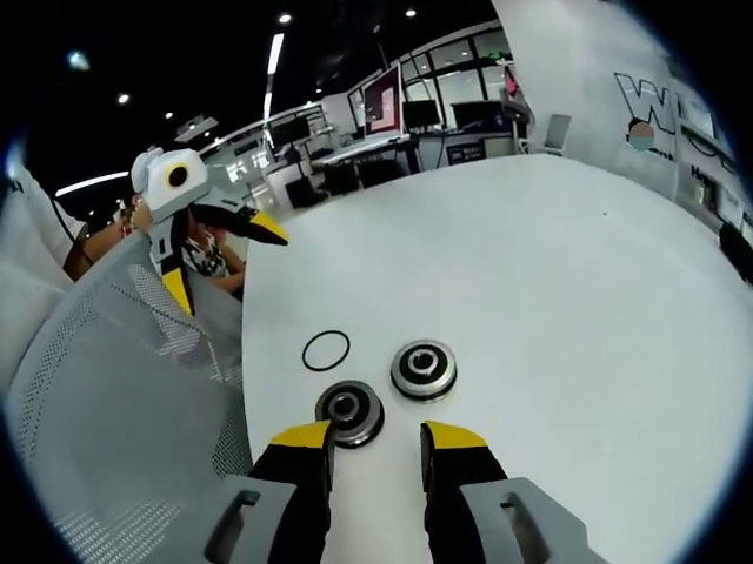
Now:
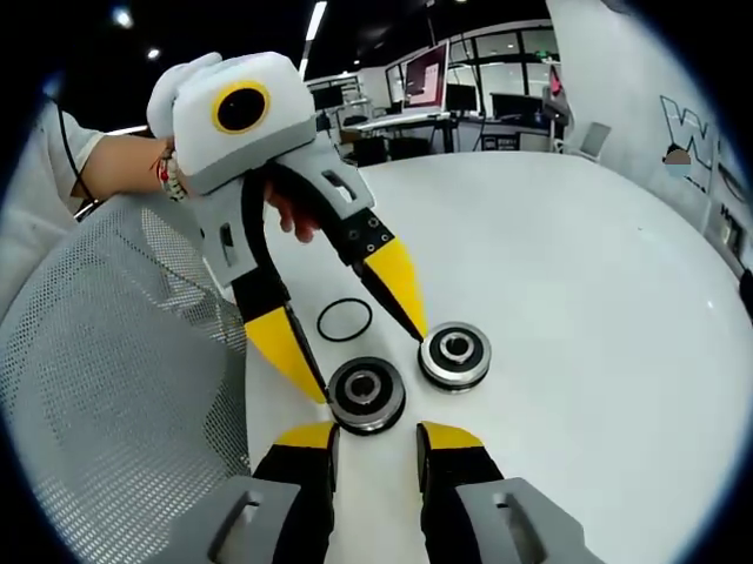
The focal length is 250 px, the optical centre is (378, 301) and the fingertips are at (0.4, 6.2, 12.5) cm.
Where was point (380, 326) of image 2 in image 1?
[357, 352]
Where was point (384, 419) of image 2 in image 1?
[365, 432]
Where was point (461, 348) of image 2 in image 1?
[427, 362]
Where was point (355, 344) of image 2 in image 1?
[336, 371]
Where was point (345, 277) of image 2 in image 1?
[323, 313]
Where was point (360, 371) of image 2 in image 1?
[341, 394]
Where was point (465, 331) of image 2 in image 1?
[429, 347]
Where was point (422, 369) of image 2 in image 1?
[396, 385]
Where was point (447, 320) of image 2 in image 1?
[413, 339]
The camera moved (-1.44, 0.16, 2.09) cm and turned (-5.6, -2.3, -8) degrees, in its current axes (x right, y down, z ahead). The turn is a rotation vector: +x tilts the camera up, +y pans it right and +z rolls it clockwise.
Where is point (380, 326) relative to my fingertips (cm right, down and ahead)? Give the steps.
Match in image 1: (357, 352)
Lens distortion: small
Corrected for the turn = (357, 352) rotated by (5.6, 2.3, 8) degrees = (362, 324)
Shift in x = 362 - 380 = -18 px
Pixels from centre = 362 - 378 = -16 px
Depth = (focal length * move right - pixels from centre * move ahead) / shift = (250 * (-1.44) - (-16) * 2.09) / (-18) = (-360 - (-33.44)) / (-18) = -326.56 / (-18) = 18.1 cm
Right of the camera = (x - centre x) * depth / focal length = (380 - 378) * 18.1 / 250 = 0.1 cm
Down from the camera = (y - centre y) * depth / focal length = (326 - 301) * 18.1 / 250 = 1.8 cm
From the fingertips = (right, down, depth) - fingertips = (0.1, 1.8, 18.1) - (0.4, 6.2, 12.5) = (-0.3, -4.4, 5.6) cm
Is that point where the fingertips would close? no
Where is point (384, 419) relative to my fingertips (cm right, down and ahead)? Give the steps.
Match in image 1: (365, 432)
Lens distortion: too large to triangulate
Depth by eye ≈ 11.5 cm
Right of the camera ≈ 0.3 cm
Down from the camera ≈ 5.9 cm
From the fingertips = (right, down, depth) - fingertips = (0.3, 5.9, 11.5) - (0.4, 6.2, 12.5) = (-0.1, -0.3, -1.0) cm
Is that point where the fingertips would close? yes
